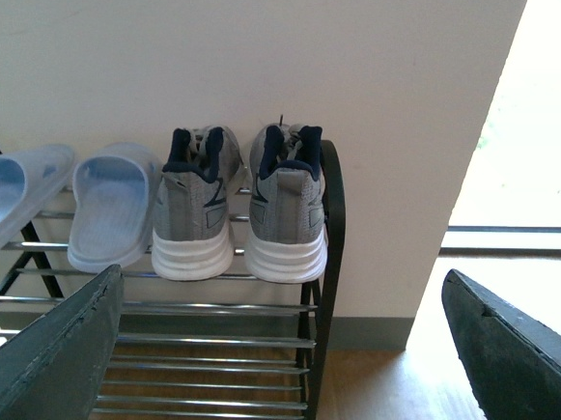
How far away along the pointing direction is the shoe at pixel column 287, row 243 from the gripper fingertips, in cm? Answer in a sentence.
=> Only counting the approach direction, the shoe at pixel column 287, row 243 is forward of the fingertip plane by 21.1 cm.
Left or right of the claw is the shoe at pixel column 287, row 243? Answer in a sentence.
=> In this image, the shoe at pixel column 287, row 243 sits on the gripper's right.
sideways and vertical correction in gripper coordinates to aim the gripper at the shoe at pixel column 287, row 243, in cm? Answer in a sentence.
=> Aligning the claw with the shoe at pixel column 287, row 243 in the tool frame takes 2.4 cm right and 15.1 cm down.
